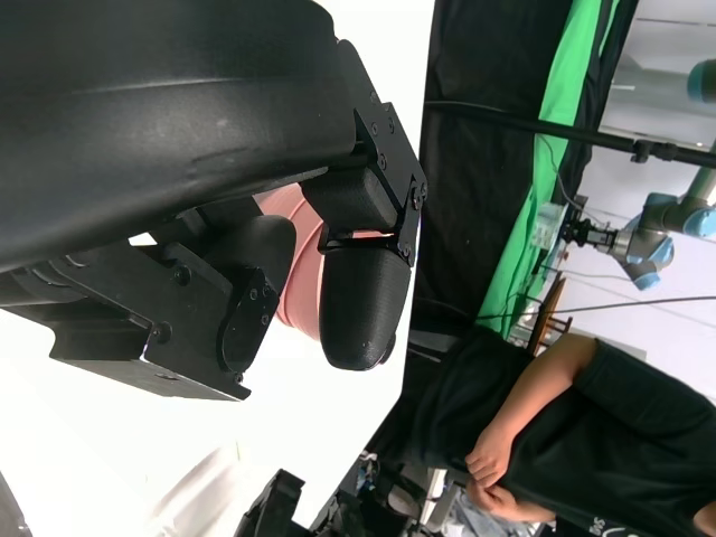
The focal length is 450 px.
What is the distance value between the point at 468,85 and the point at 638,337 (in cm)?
160.1

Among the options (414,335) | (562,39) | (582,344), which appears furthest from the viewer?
(414,335)

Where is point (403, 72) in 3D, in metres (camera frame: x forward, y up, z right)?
(0.508, 0.226, 0.045)

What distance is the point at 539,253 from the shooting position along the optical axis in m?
1.306

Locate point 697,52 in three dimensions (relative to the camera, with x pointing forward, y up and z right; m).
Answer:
(1.445, 0.713, 1.096)

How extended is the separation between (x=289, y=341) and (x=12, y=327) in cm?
27.4

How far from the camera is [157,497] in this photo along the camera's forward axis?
0.370 meters

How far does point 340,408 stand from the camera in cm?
67.5

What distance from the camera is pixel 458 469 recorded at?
3.289 ft

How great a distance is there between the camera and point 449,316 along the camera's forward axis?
1151 millimetres

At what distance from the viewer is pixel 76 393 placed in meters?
0.272

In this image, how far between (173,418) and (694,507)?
0.900m

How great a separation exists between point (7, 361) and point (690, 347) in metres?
2.267

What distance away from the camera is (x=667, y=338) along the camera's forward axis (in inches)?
74.44

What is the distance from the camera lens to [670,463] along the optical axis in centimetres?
78.6

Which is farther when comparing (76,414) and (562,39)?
(562,39)

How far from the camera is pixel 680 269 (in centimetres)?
171.5

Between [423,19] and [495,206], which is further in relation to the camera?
[495,206]

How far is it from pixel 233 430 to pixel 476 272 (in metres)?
0.754

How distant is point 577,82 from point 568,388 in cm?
61.5

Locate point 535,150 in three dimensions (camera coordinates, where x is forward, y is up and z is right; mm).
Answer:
(882, 236, 342)

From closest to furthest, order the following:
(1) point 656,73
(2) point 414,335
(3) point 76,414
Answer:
(3) point 76,414 → (2) point 414,335 → (1) point 656,73

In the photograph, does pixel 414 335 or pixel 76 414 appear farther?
pixel 414 335
